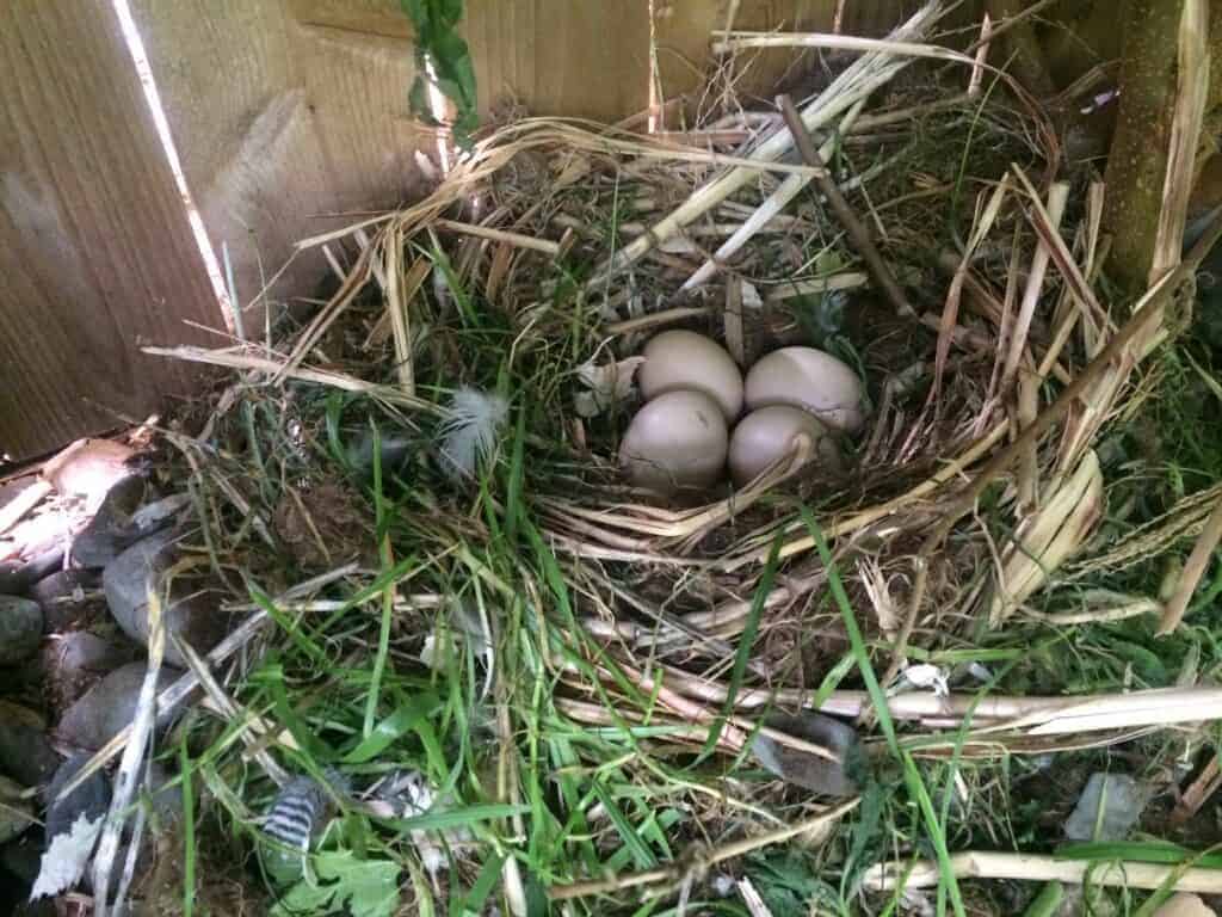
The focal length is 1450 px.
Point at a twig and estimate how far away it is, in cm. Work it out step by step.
Location: (699, 860)
Endpoints: (550, 899), (856, 806)
Size in the image = √((856 - 550)² + (899 - 806)²) = 320 px
True size ≈ 11.5 cm
Depth = focal length · true size / size in the image = 1450 · 11.5 / 320 = 52.1 cm
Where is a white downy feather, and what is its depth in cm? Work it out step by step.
Location: (470, 430)
Endpoints: (452, 477), (486, 393)
Size in the image = √((486 - 452)² + (477 - 393)²) = 91 px
True size ≈ 3.6 cm
Depth = focal length · true size / size in the image = 1450 · 3.6 / 91 = 57.4 cm
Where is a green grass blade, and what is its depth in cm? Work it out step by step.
Location: (746, 646)
Endpoints: (702, 761), (782, 533)
Size in the image = √((782 - 702)² + (761 - 533)²) = 242 px
True size ≈ 8.6 cm
Depth = focal length · true size / size in the image = 1450 · 8.6 / 242 = 51.5 cm
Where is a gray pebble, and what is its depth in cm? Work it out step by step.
Location: (181, 607)
Endpoints: (115, 560), (218, 642)
Size in the image = √((218 - 115)² + (642 - 560)²) = 132 px
True size ≈ 5.2 cm
Depth = focal length · true size / size in the image = 1450 · 5.2 / 132 = 57.1 cm
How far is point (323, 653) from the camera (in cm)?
53.3
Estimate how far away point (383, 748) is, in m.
0.524
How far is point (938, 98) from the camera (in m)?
0.653
